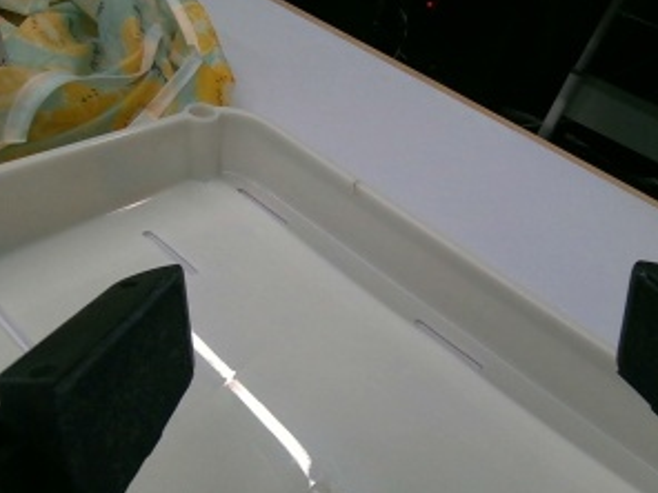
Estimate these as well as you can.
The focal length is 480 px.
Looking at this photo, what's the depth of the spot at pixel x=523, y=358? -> Approximately 201 mm.
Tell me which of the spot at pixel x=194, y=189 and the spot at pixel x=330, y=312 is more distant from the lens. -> It's the spot at pixel x=194, y=189.
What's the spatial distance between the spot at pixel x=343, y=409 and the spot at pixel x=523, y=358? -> About 82 mm, straight-line.
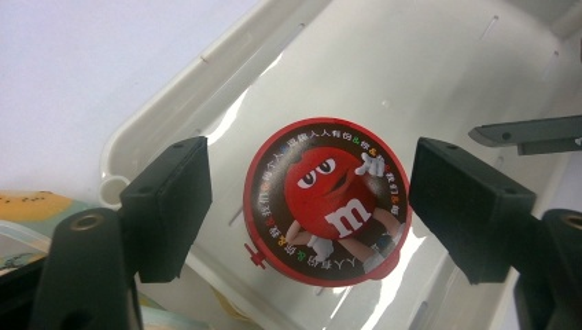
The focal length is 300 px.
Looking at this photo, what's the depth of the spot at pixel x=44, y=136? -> Approximately 186 mm.
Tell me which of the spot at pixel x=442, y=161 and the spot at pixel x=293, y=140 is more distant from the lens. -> It's the spot at pixel x=293, y=140.
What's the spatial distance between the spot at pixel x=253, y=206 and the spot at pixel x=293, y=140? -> About 30 mm, straight-line.
